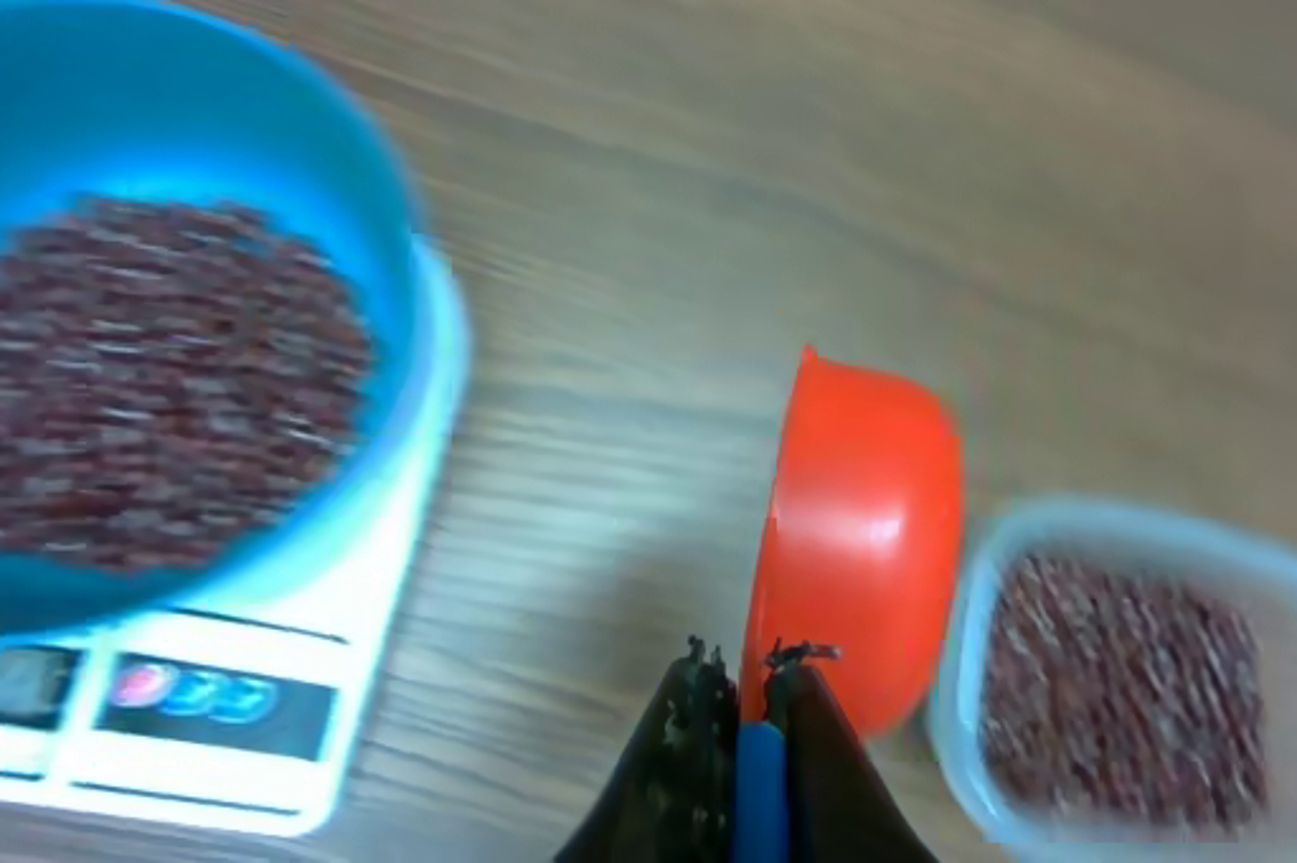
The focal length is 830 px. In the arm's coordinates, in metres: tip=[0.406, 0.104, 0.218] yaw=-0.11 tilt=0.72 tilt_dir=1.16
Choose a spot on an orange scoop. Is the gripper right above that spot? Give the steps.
Orange scoop: at (854, 546)
Going straight down, the gripper lands at: (621, 641)
Gap right in the image ≈ 0.014 m
Gap up in the image ≈ 0.020 m
Image right, in the arm's axes = (cos(yaw), sin(yaw)) = (cos(-0.11), sin(-0.11)) = (0.994, -0.110)
Image up, in the arm's axes = (-sin(yaw), cos(yaw)) = (0.110, 0.994)
Move = gap right × image right + gap up × image up = 0.014 × (0.994, -0.110) + 0.020 × (0.110, 0.994) = (0.016, 0.018) m
Goal = tip + move = (0.406, 0.104) + (0.016, 0.018) = (0.422, 0.122) m
Length of the move = √(0.016² + 0.018²) = 0.024 m
Lined up (within 0.02 m)? 0.024 ≥ 0.02, so no
